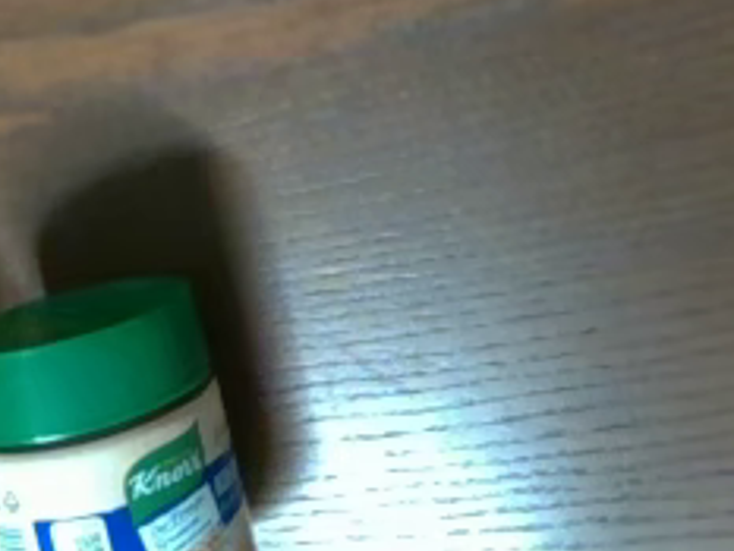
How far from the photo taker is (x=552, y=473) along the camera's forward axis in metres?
0.278

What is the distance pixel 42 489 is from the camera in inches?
8.95

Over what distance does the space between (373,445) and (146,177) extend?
96 millimetres

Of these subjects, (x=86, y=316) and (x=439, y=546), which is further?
(x=439, y=546)

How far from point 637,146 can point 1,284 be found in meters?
0.179

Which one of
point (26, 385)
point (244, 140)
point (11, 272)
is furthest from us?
point (11, 272)

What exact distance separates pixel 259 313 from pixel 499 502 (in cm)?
8.1

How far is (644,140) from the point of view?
0.828 feet

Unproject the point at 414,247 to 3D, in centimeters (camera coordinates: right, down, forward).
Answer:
(1.1, -0.8, 26.8)

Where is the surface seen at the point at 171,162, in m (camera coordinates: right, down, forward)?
(-0.054, -0.031, 0.274)

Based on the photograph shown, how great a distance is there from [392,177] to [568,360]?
0.064 metres

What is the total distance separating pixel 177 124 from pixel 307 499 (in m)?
0.111

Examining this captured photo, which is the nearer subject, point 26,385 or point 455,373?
point 26,385

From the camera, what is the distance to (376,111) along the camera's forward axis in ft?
0.856

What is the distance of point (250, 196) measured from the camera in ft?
0.893

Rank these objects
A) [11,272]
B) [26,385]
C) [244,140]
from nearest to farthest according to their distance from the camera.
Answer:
[26,385] → [244,140] → [11,272]

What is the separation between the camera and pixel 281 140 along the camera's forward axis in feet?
0.876

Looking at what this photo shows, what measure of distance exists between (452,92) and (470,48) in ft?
0.038

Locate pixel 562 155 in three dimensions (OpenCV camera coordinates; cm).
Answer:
(4.7, -3.0, 25.6)

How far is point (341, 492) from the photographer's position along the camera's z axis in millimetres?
289

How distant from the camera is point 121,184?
277mm

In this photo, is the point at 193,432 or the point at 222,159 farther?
the point at 222,159

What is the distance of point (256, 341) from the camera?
0.282 m
